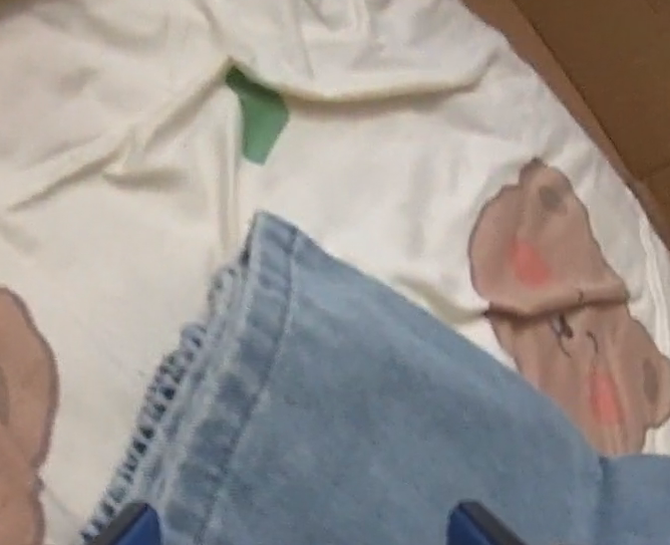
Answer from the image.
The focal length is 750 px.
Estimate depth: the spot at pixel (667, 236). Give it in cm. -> 68.3 centimeters
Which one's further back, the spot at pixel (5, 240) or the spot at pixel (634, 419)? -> the spot at pixel (634, 419)
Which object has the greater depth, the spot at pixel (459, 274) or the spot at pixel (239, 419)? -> the spot at pixel (459, 274)
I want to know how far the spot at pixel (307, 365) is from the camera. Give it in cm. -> 24.7 centimeters
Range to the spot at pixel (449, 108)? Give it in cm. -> 47.4 centimeters
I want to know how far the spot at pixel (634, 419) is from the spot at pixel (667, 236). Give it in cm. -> 29.0 centimeters
